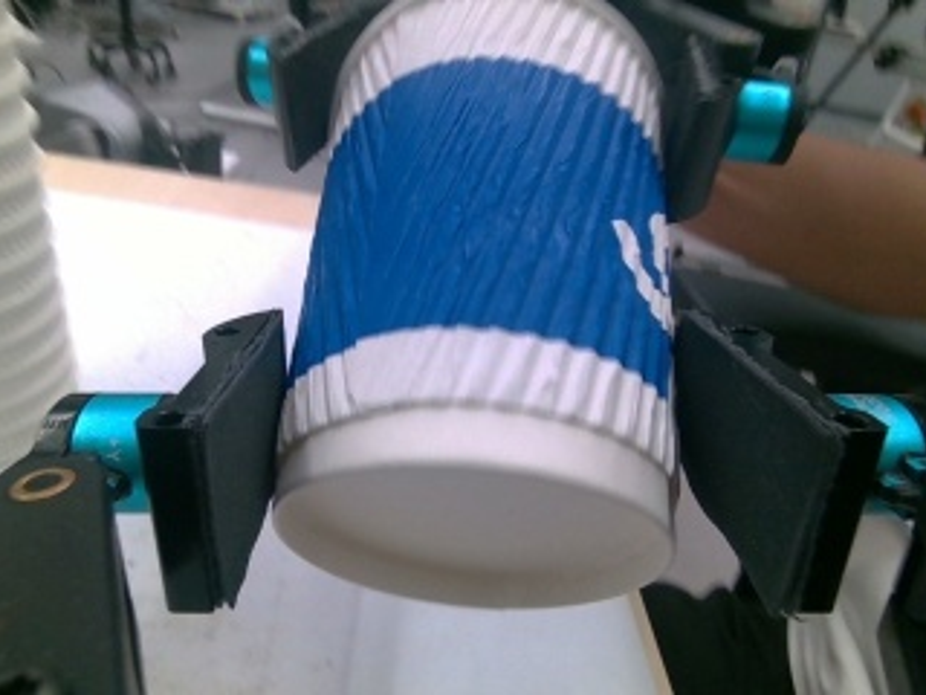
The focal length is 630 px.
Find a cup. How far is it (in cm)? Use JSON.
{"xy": [490, 291], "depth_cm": 8.2}
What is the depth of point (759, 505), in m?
0.081
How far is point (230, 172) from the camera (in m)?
2.213
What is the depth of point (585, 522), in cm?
8.0
